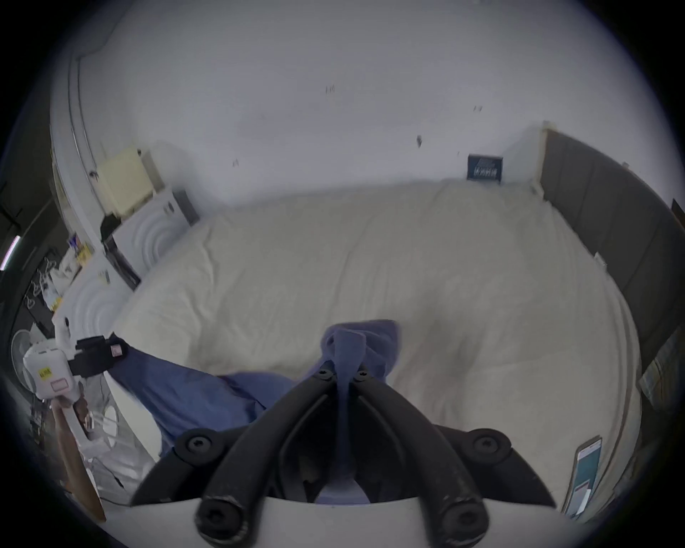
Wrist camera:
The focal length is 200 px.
- What is the depth value of the point at column 371, row 268 in centimetres?
- 46.2 cm
- Which is farther from the spot the photo was taken from, the point at column 463, row 199 or the point at column 379, row 309?
- The point at column 463, row 199
- How far apart are the point at column 463, row 199 and the point at column 264, row 153 in real space, point to point in centimetres?
- 95.7 cm
- From where this photo was taken, how far away is the point at column 338, row 141 in centimetres?
- 78.7 cm
- At what distance from the camera does the point at column 198, row 251 appear in centimetres?
- 77.2 cm
- Pick the nearer of the point at column 264, row 153 and the point at column 268, row 274.
- The point at column 268, row 274
- Could you work out the distance between the point at column 268, row 274 and the point at column 371, row 268 in centimetres?
- 28.0 cm
